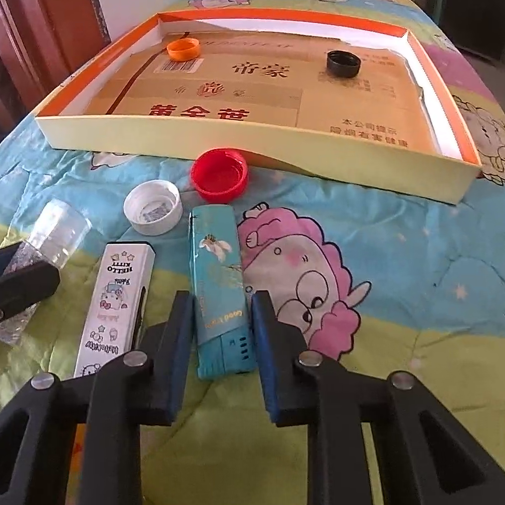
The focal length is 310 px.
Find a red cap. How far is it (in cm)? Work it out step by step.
Position in the image: (220, 172)
Edge pixels: (197, 190), (244, 159)
Span in pixels = sqrt((244 - 197)**2 + (190 - 159)**2) = 56 px
Actual span ~ 3.1 cm
Distance = focal length * actual span / span in pixels = 310 * 3.1 / 56 = 17.2 cm
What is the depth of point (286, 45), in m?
0.278
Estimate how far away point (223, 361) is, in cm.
10.7
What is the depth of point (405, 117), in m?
0.195
